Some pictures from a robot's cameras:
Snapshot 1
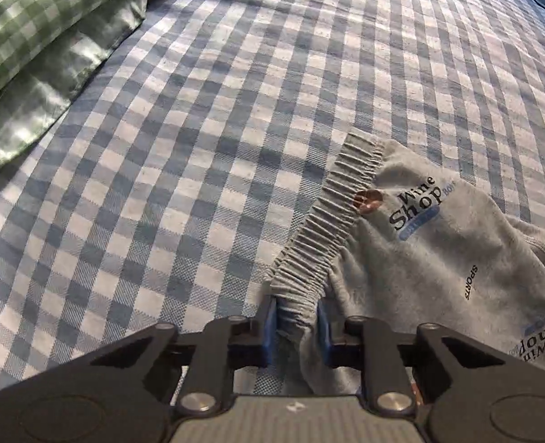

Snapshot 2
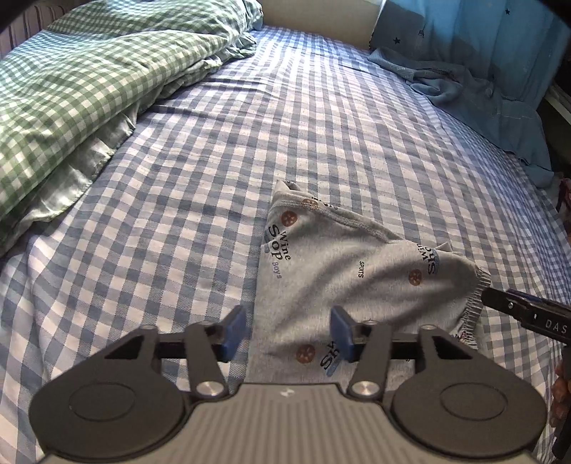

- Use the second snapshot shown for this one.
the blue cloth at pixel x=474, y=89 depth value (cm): 82.0
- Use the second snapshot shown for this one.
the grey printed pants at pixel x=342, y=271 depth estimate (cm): 24.4
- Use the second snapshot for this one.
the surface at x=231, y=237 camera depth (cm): 27.6
